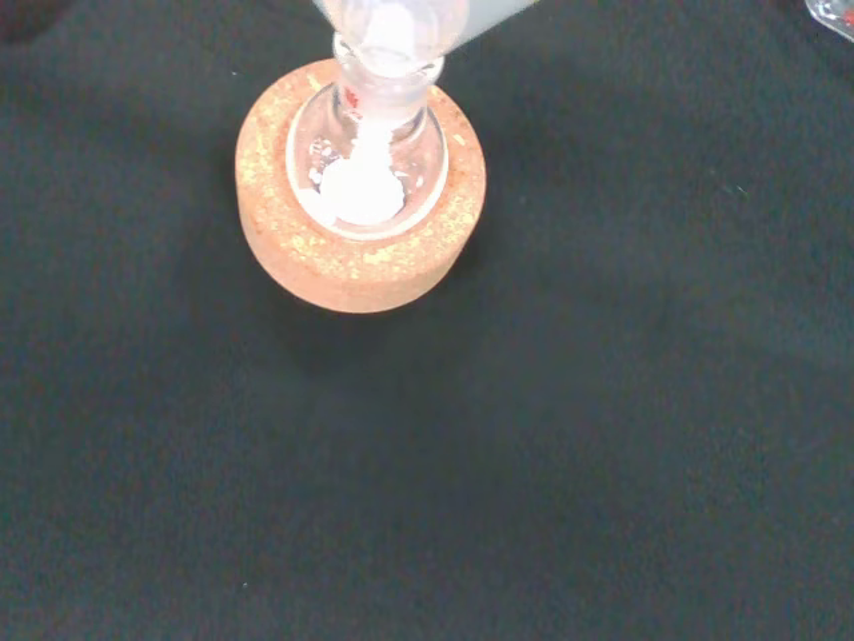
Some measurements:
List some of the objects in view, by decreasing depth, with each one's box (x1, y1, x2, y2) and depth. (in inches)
1. white powder: [316, 122, 406, 226], 9.7 in
2. clear plastic object: [287, 0, 536, 240], 9.3 in
3. clear glass flask: [286, 33, 448, 240], 9.3 in
4. white powder: [358, 3, 416, 76], 6.8 in

